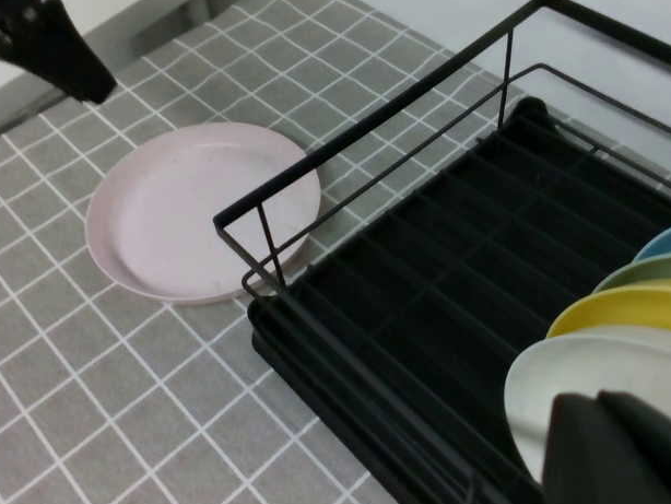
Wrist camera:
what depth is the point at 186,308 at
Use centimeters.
About 50.9 centimetres
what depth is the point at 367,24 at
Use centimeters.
About 68.5 centimetres
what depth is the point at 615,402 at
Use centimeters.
About 10.9 centimetres
